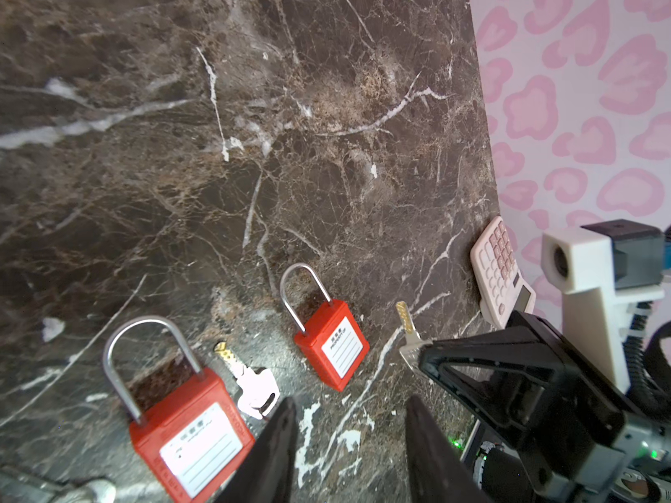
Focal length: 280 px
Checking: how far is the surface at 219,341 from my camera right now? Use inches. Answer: 6.3 in.
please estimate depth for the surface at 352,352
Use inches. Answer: 7.9 in.
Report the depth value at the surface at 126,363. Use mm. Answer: 133 mm.
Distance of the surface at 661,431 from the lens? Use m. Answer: 0.143 m.
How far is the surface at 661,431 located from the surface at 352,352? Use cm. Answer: 17.5 cm.
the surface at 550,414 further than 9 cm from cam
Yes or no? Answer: Yes.
